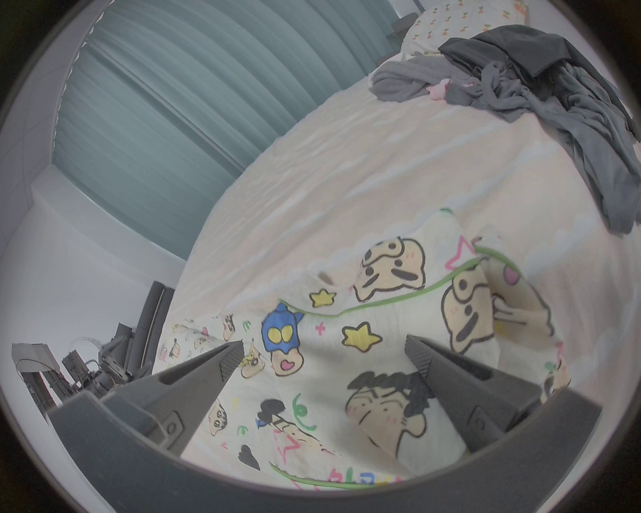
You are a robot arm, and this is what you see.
**Question:** Is the spot at pixel (179, 151) nearer to the camera than the spot at pixel (397, 358), or the other way round?
**Answer:** spot at pixel (397, 358)

**Question:** Which of the spot at pixel (301, 222) and the spot at pixel (442, 166) is at the front, depth-wise?
**Answer:** spot at pixel (442, 166)

**Question:** Farther one, the spot at pixel (176, 167) or the spot at pixel (380, 191)?
**Answer:** spot at pixel (176, 167)

**Question:** What is the true 3D distance from the spot at pixel (288, 171) to the spot at pixel (442, 166) in cm? Digits only.
**Answer:** 35.2

**Question:** Can you tell how far the spot at pixel (288, 171) is from the camera in cm? Digits only.
**Answer:** 39.8

**Question:** The spot at pixel (176, 167) is how far from the spot at pixel (380, 191) in cm? Digits only.
**Answer:** 180.0

